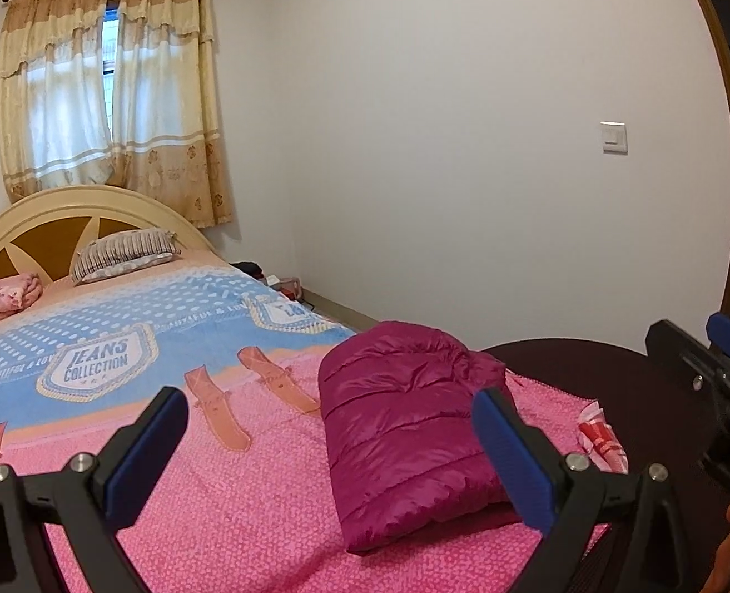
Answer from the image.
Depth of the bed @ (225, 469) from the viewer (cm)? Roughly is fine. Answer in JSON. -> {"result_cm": 33}
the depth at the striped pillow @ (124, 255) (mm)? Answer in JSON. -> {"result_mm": 1325}
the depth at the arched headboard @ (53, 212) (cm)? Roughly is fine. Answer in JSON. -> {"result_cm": 120}
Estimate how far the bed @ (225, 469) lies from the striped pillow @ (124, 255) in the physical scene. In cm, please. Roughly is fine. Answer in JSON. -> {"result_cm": 145}
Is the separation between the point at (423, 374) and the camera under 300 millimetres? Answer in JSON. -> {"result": false}
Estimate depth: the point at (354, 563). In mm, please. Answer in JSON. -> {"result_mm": 223}
